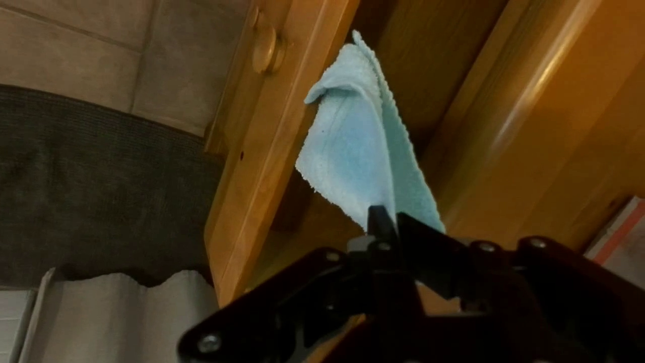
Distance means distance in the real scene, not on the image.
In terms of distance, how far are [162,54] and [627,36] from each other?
0.91 metres

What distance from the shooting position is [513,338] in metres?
0.08

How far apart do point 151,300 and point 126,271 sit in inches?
5.04

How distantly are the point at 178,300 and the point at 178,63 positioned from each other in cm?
65.9

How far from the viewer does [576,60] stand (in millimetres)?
241

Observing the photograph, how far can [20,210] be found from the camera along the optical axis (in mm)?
934

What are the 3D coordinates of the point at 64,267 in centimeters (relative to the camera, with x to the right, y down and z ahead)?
(-73.7, 23.9, 104.9)

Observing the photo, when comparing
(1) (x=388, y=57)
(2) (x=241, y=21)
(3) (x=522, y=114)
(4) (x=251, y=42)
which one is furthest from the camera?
(2) (x=241, y=21)

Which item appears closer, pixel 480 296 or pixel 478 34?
pixel 480 296

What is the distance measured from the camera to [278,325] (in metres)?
0.10

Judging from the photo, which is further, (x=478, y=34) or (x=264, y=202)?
(x=478, y=34)

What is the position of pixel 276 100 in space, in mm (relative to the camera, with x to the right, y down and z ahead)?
(-44, -77, 340)

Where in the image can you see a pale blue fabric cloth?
[347,146]

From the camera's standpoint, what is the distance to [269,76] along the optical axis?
1.178ft

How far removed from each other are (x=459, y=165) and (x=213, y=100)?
2.767 ft

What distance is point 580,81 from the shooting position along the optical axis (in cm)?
25.1

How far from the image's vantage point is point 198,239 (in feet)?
3.85

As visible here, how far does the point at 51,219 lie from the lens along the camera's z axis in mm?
972
